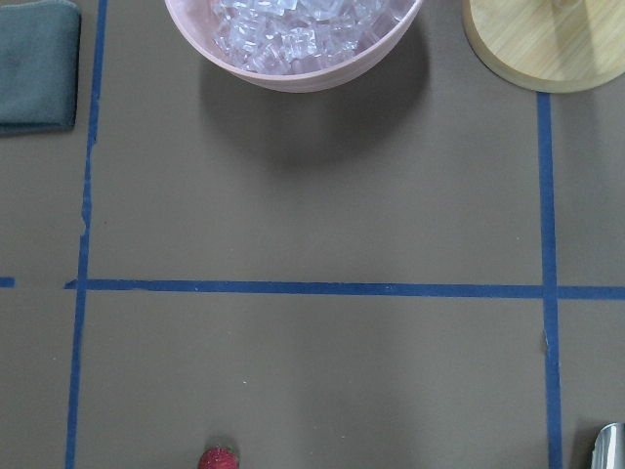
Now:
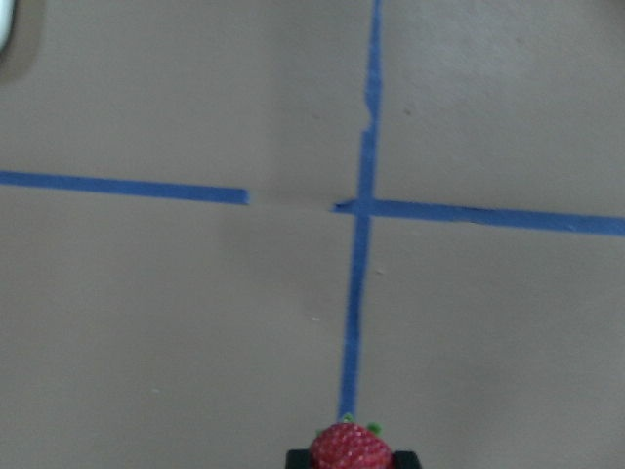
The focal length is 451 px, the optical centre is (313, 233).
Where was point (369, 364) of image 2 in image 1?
[85, 386]
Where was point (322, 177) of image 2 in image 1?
[57, 266]
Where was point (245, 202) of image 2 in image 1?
[12, 286]
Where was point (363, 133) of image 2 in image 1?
[81, 237]
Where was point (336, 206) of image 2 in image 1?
[65, 285]
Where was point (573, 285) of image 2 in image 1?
[198, 326]
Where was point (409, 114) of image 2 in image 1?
[106, 223]
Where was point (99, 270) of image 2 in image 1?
out of view
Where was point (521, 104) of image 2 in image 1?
[168, 213]
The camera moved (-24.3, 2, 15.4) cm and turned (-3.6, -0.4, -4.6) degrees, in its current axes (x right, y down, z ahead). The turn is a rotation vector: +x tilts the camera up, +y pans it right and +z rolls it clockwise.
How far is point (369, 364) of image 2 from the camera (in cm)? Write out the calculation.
In image 1: (85, 386)
Lens distortion: small
Corrected for the turn = (85, 386) rotated by (3.6, 0.4, 4.6) degrees = (83, 336)
Shift in x = 83 - 369 = -286 px
Pixels from centre = 83 - 313 = -230 px
Depth = (focal length * move right - pixels from centre * move ahead) / shift = (451 * (-24.3) - (-230) * 15.4) / (-286) = (-10959.3 - (-3542)) / (-286) = -7417.3 / (-286) = 25.9 cm
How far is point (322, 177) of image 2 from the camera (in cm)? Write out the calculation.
In image 1: (57, 266)
Lens distortion: small
Corrected for the turn = (57, 266) rotated by (3.6, 0.4, 4.6) degrees = (61, 217)
Shift in x = 61 - 322 = -261 px
Pixels from centre = 61 - 313 = -252 px
Depth = (focal length * move right - pixels from centre * move ahead) / shift = (451 * (-24.3) - (-252) * 15.4) / (-261) = (-10959.3 - (-3880.8)) / (-261) = -7078.5 / (-261) = 27.1 cm
